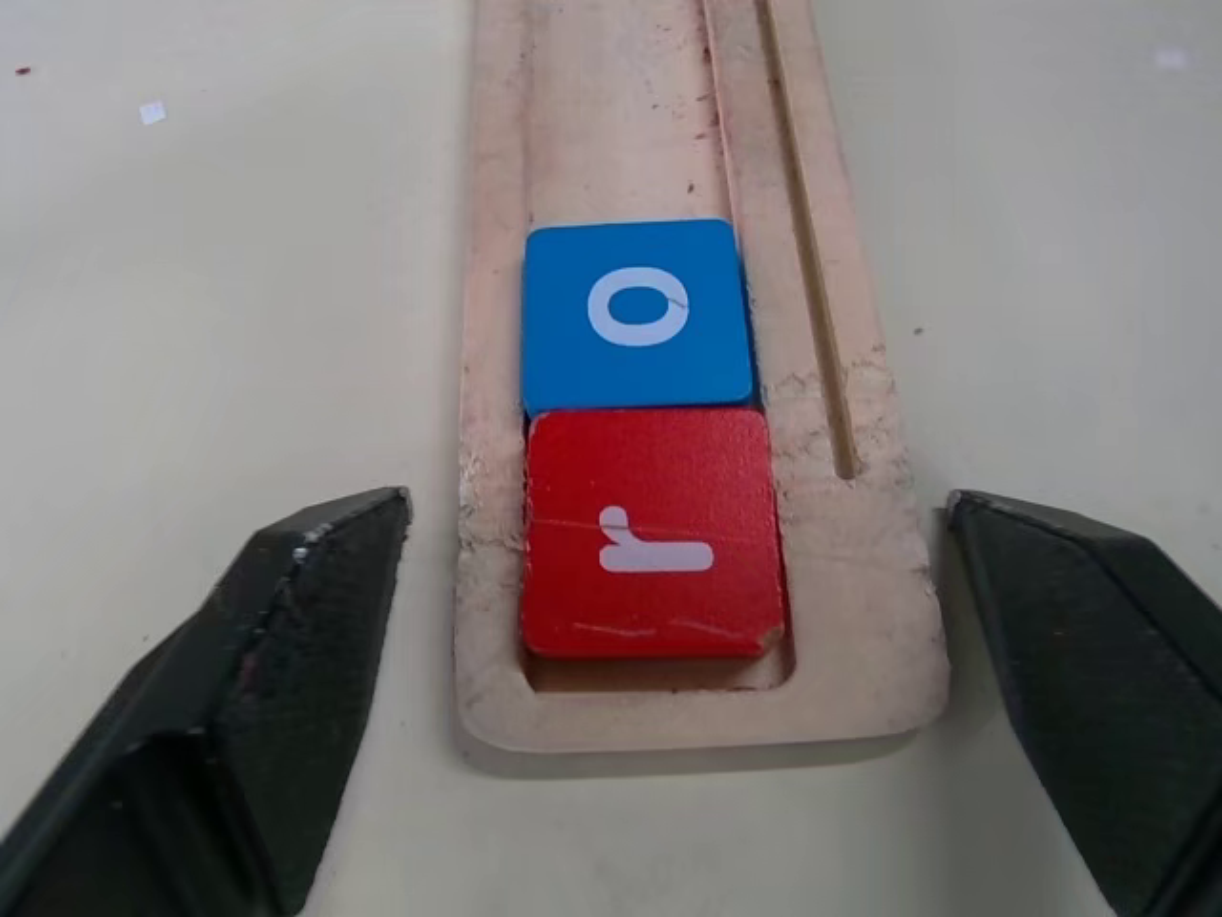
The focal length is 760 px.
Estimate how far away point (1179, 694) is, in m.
0.061
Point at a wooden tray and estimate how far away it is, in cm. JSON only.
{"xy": [625, 109], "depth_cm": 12.5}
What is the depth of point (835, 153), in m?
0.119
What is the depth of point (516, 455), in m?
0.101
